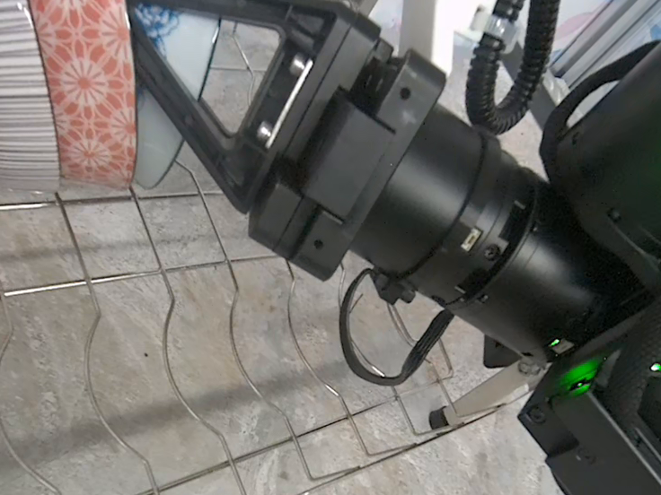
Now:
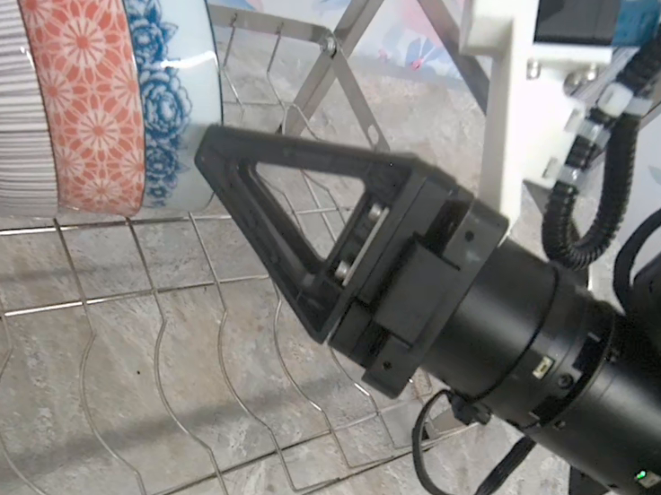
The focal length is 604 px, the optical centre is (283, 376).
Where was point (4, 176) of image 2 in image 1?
[3, 146]
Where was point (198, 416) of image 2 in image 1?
[208, 400]
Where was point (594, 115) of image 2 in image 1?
moved
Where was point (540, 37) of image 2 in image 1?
moved
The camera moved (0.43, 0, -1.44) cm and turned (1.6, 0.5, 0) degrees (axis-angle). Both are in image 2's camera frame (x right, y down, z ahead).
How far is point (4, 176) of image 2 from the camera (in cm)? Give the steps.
In image 1: (3, 146)
Lens distortion: small, but non-square pixels can throw off triangulation
Estimated depth: about 21.2 cm
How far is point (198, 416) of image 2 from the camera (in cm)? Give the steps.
In image 1: (208, 400)
Lens distortion: small
Corrected for the turn = (208, 400) rotated by (-1.6, -0.5, 0) degrees = (203, 417)
Disparity in x = 203 - 198 = 5 px, too small to triangulate
Estimated depth: about 32.3 cm
